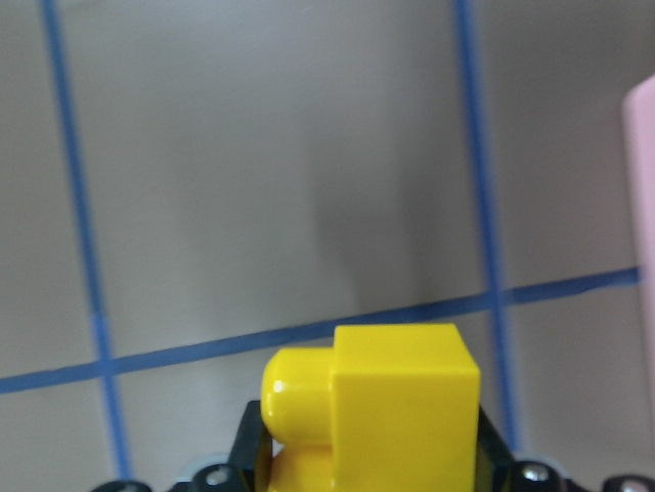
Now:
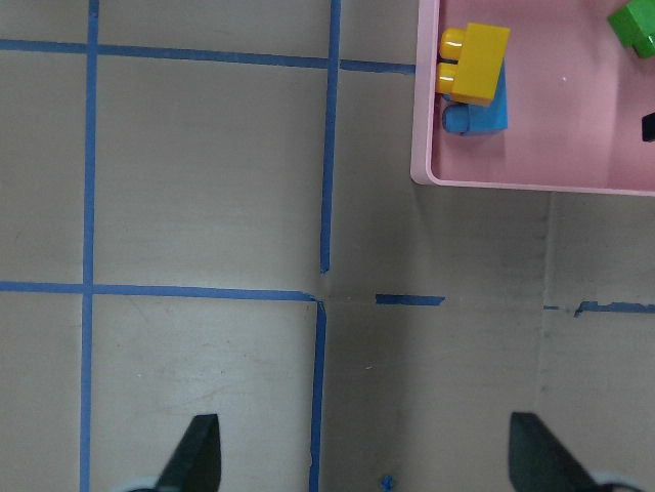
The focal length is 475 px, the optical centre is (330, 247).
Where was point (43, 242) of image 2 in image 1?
out of view
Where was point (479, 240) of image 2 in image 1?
out of view
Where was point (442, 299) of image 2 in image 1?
out of view
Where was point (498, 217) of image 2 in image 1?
out of view
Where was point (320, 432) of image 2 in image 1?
out of view
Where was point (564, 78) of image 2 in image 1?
out of view
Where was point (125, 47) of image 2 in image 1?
[86, 362]
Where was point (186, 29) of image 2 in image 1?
[171, 315]
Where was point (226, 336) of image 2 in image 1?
out of view
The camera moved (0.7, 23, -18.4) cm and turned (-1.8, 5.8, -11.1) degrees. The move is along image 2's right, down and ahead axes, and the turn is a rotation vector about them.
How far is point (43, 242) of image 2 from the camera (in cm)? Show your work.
Same point in image 1: out of view, so can't triangulate
Depth by eye ≈ 48.1 cm
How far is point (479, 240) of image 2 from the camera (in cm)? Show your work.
Same point in image 1: out of view, so can't triangulate
Depth by eye ≈ 50.3 cm
